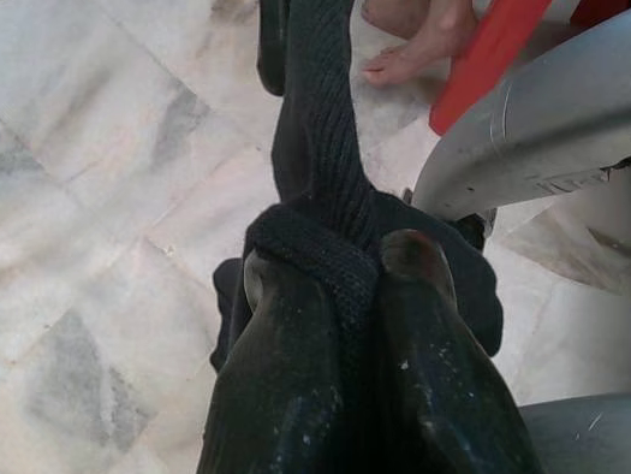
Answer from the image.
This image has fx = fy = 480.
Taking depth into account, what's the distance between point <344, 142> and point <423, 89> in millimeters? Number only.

992

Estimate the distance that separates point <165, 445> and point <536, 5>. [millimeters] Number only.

875

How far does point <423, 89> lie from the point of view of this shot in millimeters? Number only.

1013

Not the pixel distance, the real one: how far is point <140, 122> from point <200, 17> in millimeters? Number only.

280

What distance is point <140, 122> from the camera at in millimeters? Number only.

926

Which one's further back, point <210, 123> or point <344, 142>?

point <210, 123>

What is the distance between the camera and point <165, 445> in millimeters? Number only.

738

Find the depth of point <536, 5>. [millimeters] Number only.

714

